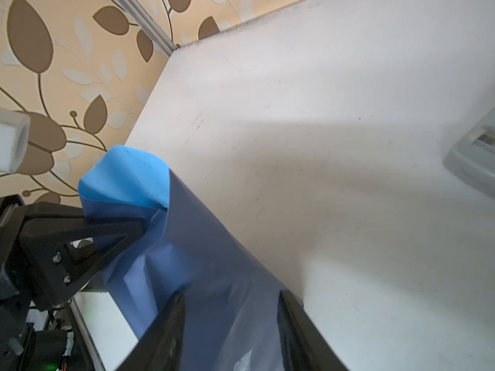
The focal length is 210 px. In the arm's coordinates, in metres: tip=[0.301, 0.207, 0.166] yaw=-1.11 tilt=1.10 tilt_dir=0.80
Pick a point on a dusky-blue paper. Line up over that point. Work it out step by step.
Dusky-blue paper: at (187, 255)
Spot straight below the gripper: (312, 308)
Offset right in the picture ≈ -0.014 m
Offset up in the picture ≈ 0.018 m
Picture right, in the arm's axes = (cos(yaw), sin(yaw)) = (cos(-1.11), sin(-1.11)) = (0.445, -0.896)
Picture up, in the arm's axes = (-sin(yaw), cos(yaw)) = (0.896, 0.445)
Move = offset right * picture right + offset up * picture up = -0.014 * (0.445, -0.896) + 0.018 * (0.896, 0.445) = (0.010, 0.021) m
New position = tip + move = (0.301, 0.207) + (0.010, 0.021) = (0.311, 0.228) m
Distance to move = sqrt(0.010^2 + 0.021^2) = 0.023 m
Lined up before the move (within 0.02 m)? 0.023 >= 0.02, so no
